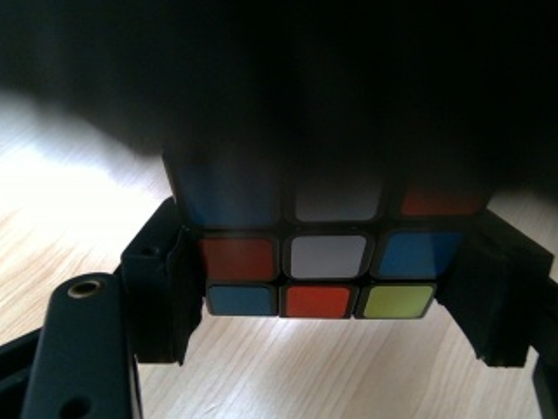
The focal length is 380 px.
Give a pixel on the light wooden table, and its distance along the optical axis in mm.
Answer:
[14,236], 253 mm

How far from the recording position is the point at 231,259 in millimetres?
87

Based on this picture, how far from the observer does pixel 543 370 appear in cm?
6.8

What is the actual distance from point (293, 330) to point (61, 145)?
25.1 centimetres

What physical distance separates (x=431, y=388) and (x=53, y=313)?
0.139m

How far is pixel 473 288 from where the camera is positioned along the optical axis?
0.266 ft

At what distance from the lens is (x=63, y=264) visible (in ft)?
0.749

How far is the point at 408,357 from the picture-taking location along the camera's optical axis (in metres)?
0.156

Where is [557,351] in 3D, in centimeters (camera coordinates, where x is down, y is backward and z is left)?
(2.5, -6.6, -4.9)

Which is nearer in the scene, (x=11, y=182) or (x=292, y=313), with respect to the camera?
(x=292, y=313)

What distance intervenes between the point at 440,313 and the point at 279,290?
0.336 feet

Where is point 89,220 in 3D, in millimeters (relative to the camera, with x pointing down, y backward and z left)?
(7, -246, 124)

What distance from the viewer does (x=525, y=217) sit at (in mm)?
181

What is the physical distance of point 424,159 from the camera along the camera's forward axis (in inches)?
2.80

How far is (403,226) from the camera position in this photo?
81 millimetres

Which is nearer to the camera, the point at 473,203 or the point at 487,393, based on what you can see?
the point at 473,203

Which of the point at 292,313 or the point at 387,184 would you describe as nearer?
the point at 387,184

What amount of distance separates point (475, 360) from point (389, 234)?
0.334ft
